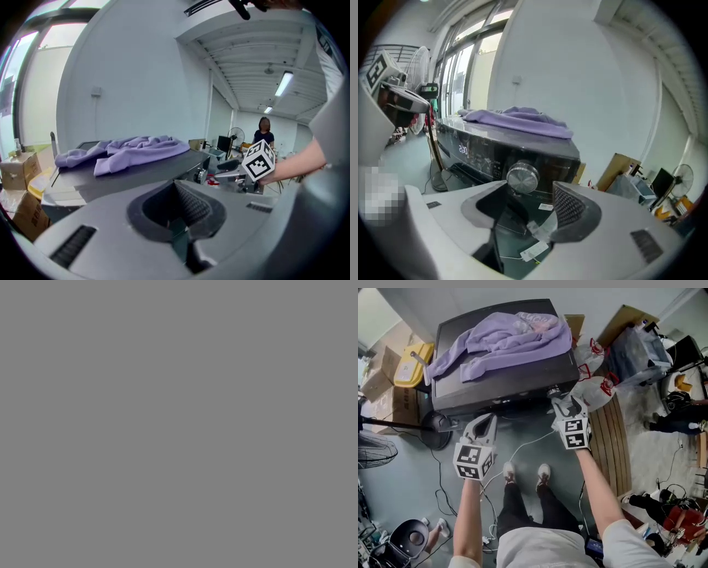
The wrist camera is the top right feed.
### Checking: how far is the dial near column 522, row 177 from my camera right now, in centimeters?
14.1

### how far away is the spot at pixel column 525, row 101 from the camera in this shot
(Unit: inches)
32.8

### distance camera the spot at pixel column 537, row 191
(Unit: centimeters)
16.6

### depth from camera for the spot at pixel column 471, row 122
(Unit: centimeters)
26.6

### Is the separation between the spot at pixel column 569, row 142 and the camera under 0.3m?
Yes.

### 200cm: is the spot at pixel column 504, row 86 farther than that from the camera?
No.

